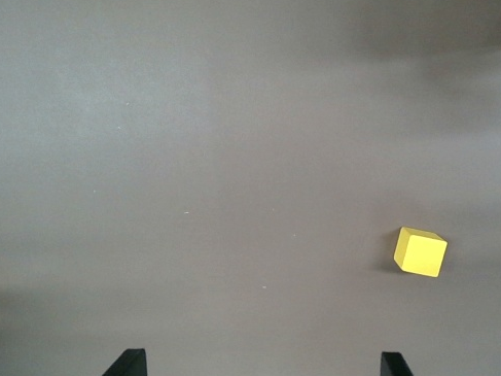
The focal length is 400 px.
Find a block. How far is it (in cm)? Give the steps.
Pixel: (421, 253)
Edge pixels: (395, 246), (443, 258)
Apparent span = √((443 - 395)² + (258 - 246)²) = 49 px
Physical span ≈ 6.4 cm
Distance from the camera = focal length · physical span / apparent span = 400 · 6.4 / 49 = 52.2 cm
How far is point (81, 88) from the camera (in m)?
0.53
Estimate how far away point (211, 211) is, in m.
0.56
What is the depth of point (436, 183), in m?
0.54
